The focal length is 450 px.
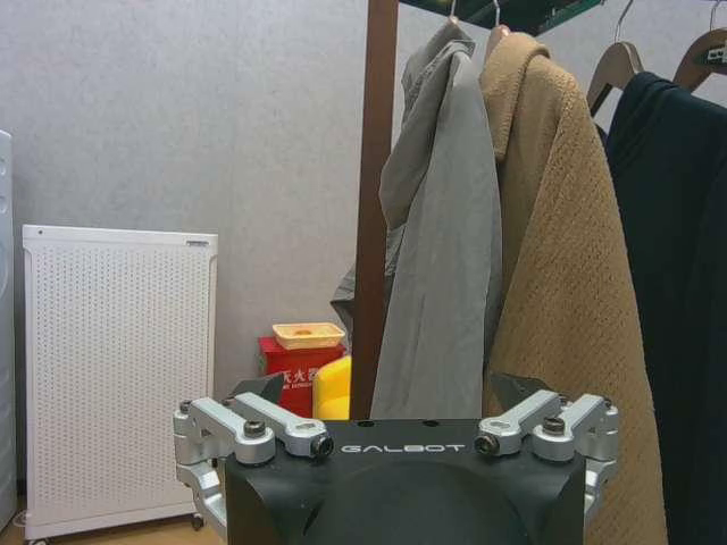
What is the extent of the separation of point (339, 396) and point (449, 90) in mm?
1681

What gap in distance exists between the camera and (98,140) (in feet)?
5.55

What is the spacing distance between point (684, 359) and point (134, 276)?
1488 millimetres

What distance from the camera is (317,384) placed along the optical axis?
190.4cm

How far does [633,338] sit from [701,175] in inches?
7.45

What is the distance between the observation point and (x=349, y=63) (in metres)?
2.04

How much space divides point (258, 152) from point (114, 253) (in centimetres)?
76.5

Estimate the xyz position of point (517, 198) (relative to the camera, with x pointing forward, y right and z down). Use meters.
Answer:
(0.432, 0.147, -0.079)

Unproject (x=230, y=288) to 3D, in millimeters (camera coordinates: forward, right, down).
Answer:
(1945, -588, 43)

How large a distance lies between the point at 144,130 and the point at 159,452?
1.22m

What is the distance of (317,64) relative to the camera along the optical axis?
6.502 feet

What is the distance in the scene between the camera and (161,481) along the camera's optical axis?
1.59 metres

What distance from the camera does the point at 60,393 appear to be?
143.0 cm

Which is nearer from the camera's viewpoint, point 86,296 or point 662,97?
point 662,97

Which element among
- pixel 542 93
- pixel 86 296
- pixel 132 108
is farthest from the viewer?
pixel 132 108

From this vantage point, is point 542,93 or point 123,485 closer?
point 542,93

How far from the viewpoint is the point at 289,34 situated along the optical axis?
191.7 centimetres

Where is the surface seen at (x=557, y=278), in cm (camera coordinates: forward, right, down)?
(37.4, 16.1, 0.0)

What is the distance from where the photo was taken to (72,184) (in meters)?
1.68

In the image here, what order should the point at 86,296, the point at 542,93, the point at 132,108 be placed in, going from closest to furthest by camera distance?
the point at 542,93
the point at 86,296
the point at 132,108

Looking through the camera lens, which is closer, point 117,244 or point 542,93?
point 542,93

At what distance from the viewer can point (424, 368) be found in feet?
1.22

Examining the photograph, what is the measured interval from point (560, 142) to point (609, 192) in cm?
5.9
